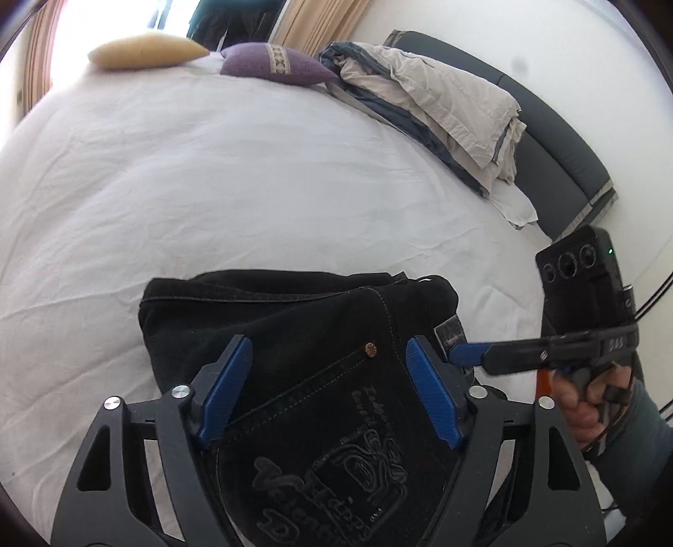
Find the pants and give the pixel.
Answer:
295,337
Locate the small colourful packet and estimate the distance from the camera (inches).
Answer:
I don't see the small colourful packet anywhere in the frame.
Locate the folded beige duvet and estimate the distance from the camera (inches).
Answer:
442,105, 29.5 inches
